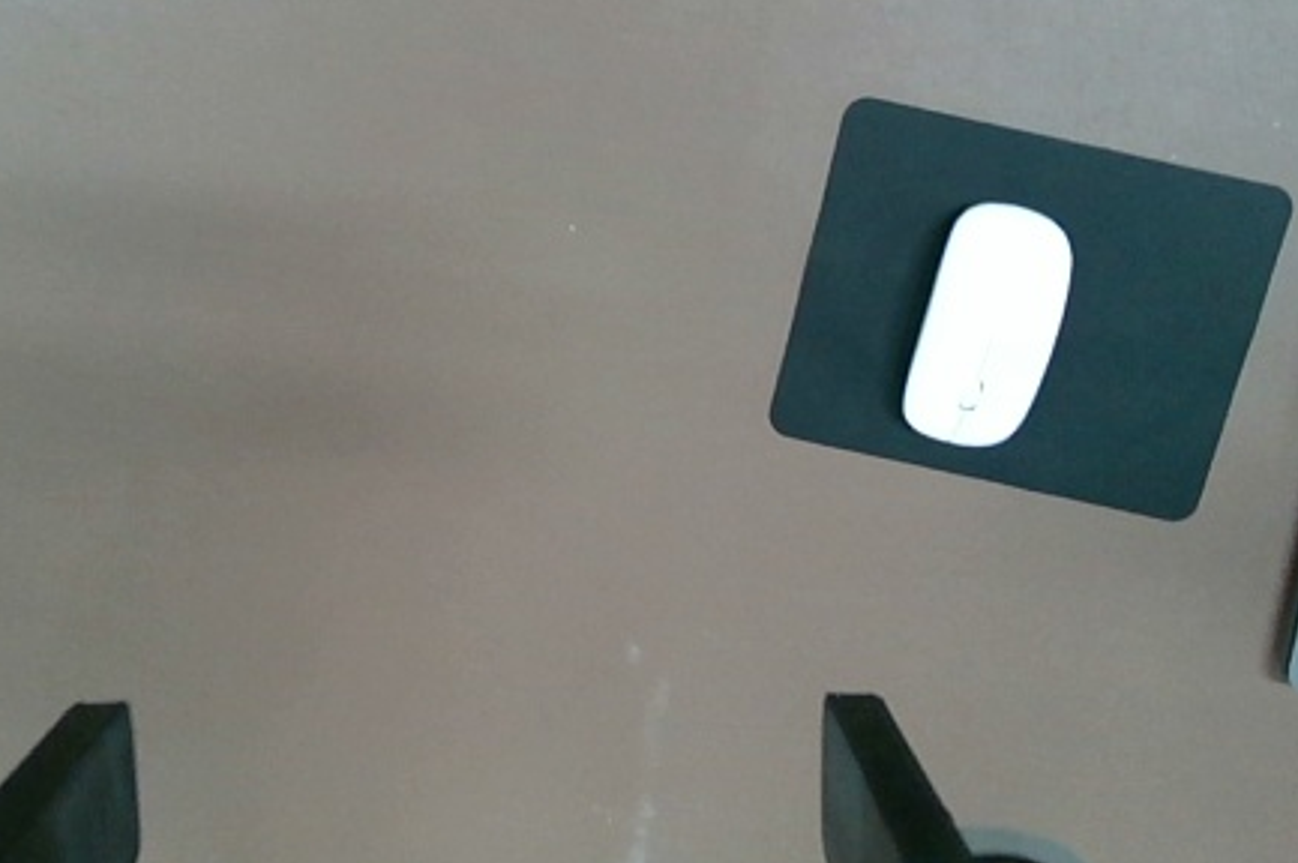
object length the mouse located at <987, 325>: 11.2 centimeters
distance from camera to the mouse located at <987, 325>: 51.6 centimeters
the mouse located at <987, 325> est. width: 5.7 centimeters
